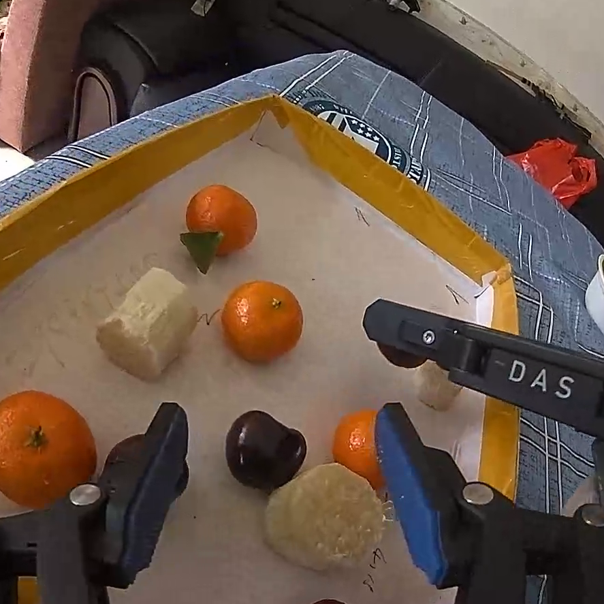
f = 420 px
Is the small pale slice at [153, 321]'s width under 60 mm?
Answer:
yep
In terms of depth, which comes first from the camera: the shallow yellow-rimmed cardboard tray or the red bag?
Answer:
the shallow yellow-rimmed cardboard tray
